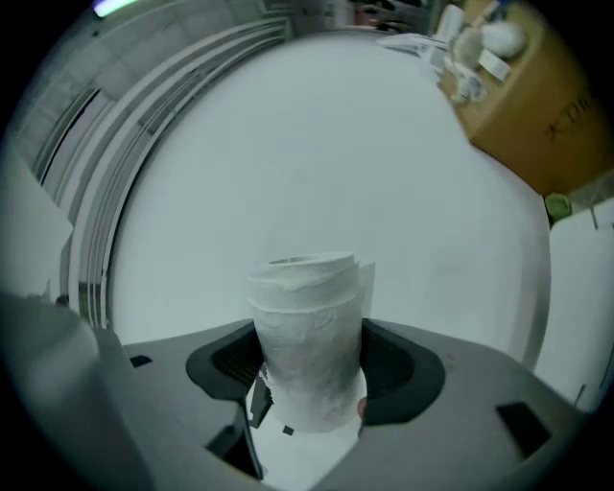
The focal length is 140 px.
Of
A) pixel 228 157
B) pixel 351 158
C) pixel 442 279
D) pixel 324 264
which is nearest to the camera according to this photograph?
pixel 324 264

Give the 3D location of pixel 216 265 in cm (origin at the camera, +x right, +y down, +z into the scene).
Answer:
(-24.4, 5.0, 34.1)

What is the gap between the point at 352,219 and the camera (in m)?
0.311

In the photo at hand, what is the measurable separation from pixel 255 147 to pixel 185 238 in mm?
378

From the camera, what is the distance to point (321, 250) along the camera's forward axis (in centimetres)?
30.5

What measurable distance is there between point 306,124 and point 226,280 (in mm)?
541

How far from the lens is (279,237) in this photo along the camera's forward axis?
0.327 meters

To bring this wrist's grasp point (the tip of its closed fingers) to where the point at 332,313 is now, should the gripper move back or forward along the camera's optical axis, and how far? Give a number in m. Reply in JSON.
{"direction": "back", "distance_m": 0.031}

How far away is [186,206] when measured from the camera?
1.358 ft

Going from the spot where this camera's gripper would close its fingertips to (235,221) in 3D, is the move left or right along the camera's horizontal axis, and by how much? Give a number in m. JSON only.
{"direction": "left", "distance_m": 0.190}

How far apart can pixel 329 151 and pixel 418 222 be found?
29.9 cm

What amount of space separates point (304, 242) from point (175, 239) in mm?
460

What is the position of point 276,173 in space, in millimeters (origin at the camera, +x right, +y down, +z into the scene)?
(-90, -203, 371)

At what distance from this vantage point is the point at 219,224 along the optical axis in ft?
1.202

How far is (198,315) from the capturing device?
321 millimetres

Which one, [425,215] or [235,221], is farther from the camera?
[235,221]

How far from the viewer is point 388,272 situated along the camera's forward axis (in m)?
0.276

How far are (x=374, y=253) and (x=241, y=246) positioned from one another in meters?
0.309

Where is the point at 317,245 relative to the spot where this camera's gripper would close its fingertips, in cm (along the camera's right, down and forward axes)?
(2.4, -5.6, 20.3)

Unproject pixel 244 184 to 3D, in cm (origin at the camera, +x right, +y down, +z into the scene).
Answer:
(-18.9, -18.0, 38.1)

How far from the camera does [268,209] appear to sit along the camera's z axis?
349 mm

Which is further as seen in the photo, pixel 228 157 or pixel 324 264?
pixel 228 157

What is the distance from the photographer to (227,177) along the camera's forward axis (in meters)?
0.402

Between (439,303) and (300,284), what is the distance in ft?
1.157

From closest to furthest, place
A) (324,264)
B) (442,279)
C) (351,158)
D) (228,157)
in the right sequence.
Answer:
(324,264) < (442,279) < (351,158) < (228,157)

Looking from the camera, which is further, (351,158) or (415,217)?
(351,158)

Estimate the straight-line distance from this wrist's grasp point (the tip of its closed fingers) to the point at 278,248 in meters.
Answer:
0.228
